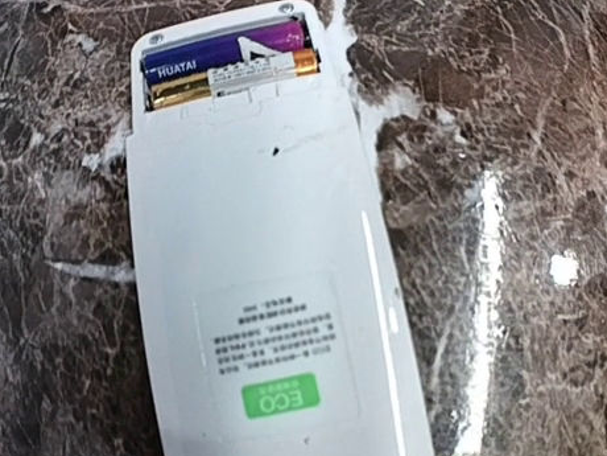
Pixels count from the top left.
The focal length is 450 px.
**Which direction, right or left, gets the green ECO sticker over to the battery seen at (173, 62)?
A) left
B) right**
A

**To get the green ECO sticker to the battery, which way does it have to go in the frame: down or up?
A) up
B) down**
A

